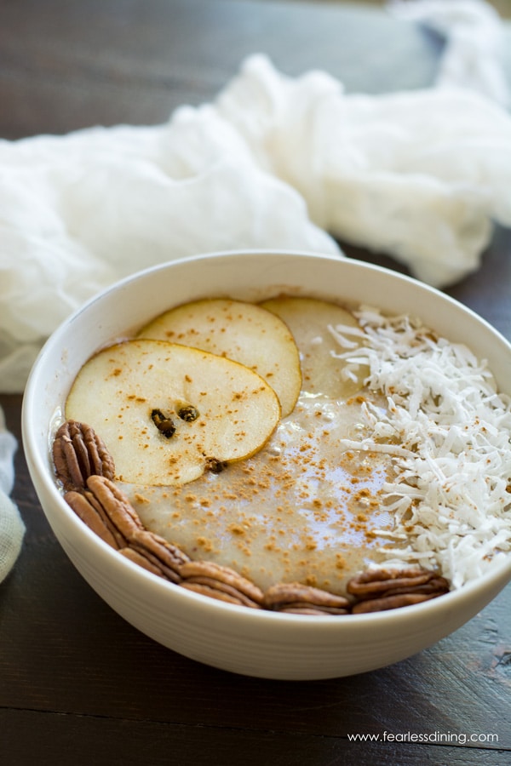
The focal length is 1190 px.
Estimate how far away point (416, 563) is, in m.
0.332
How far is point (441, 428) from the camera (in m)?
0.365
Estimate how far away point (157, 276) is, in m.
0.403
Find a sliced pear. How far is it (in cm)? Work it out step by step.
Position in the image: (171, 410)
Endpoints: (69, 397), (277, 422)
Apparent size = sqrt((277 - 69)^2 + (422 - 397)^2) = 209 px
True size: about 6.6 cm
Depth = focal length * true size / apparent size = 1190 * 6.6 / 209 = 37.6 cm
